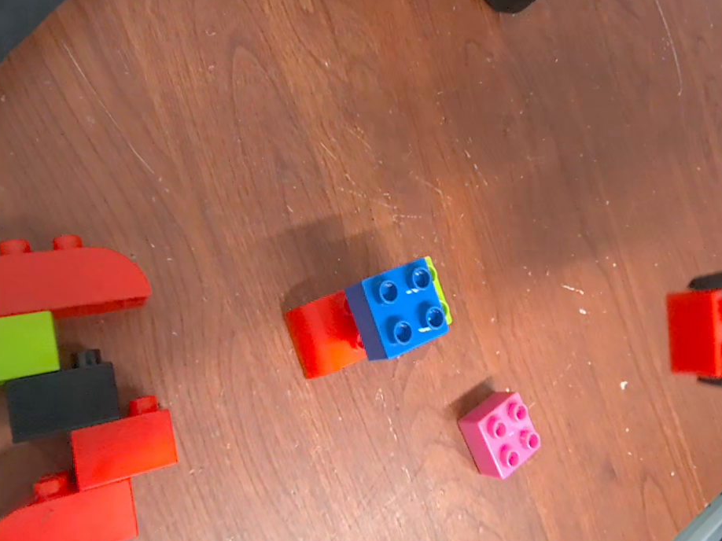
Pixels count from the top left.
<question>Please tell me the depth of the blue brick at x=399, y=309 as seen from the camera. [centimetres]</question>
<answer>Around 21.3 cm</answer>
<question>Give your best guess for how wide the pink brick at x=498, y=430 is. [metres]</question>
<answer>Around 0.036 m</answer>
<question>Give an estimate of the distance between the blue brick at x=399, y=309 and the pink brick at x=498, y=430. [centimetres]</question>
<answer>Around 10.2 cm</answer>
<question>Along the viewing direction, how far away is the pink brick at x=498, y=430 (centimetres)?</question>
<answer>Around 27.6 cm</answer>
